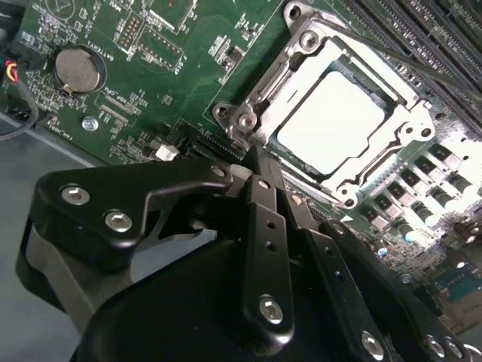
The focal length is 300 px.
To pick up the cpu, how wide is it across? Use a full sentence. Edge to edge, the cpu spans 4.5 cm.
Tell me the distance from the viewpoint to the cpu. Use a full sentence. The range from the camera to the cpu is 15.1 cm.
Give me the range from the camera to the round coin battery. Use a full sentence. In camera coordinates, the round coin battery has a depth of 14.0 cm.
